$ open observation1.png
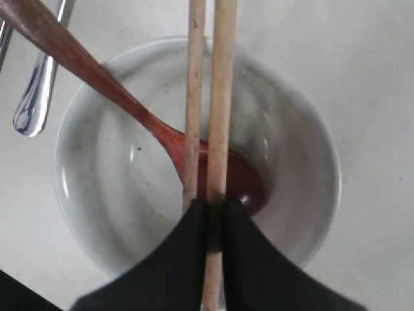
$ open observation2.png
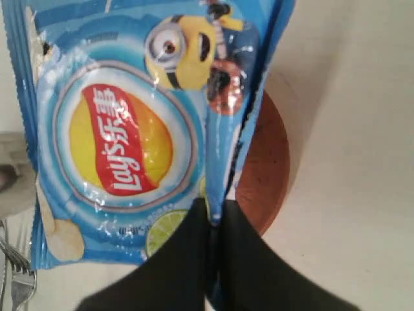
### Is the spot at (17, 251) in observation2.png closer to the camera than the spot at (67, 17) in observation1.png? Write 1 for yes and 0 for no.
0

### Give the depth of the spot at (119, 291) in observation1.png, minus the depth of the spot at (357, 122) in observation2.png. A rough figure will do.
-13 cm

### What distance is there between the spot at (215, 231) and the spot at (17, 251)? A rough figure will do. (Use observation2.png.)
23 cm

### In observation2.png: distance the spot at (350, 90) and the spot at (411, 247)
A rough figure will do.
10 cm

